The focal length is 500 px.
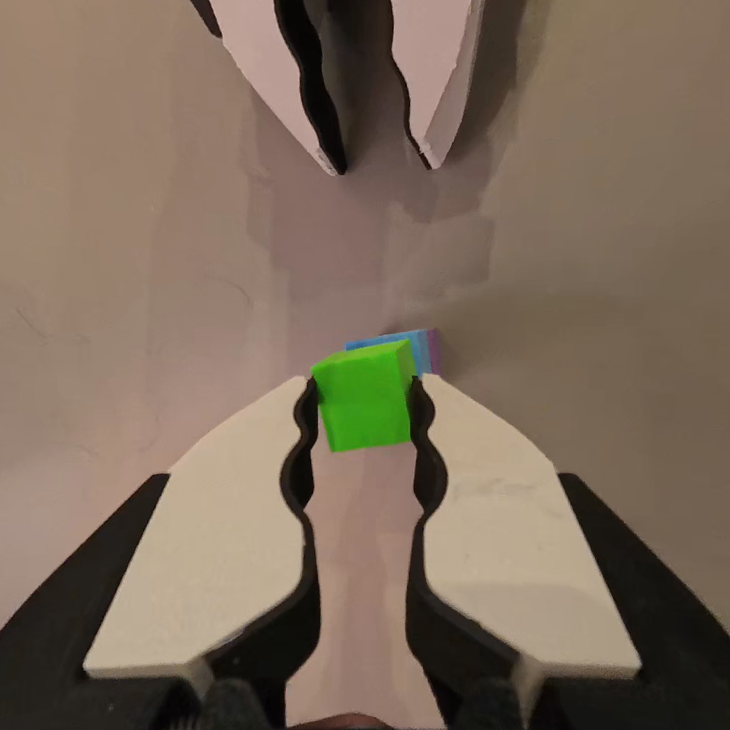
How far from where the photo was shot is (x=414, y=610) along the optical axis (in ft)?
0.227

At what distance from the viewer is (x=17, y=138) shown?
24.1 cm

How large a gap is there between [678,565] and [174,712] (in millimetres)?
210

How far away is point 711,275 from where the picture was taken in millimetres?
183

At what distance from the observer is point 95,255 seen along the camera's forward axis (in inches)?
9.41

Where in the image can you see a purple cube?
(430, 355)

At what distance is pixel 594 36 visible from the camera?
0.605 feet

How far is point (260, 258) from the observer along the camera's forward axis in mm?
222

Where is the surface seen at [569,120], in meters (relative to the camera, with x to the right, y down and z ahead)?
(0.073, -0.085, 0.189)

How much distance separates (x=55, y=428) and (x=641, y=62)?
0.974 feet

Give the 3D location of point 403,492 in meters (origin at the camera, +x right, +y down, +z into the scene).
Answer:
(0.018, 0.058, 0.219)

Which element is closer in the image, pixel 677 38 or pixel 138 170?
pixel 677 38

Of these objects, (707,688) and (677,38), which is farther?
(677,38)

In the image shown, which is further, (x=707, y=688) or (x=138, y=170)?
(x=138, y=170)

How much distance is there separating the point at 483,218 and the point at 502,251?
15 millimetres

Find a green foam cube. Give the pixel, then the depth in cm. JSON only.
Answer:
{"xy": [363, 405], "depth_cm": 13.7}

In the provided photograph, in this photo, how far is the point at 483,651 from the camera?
6.1 cm

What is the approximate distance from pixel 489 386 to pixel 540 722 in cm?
15.4

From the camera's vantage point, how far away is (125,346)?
0.795 feet
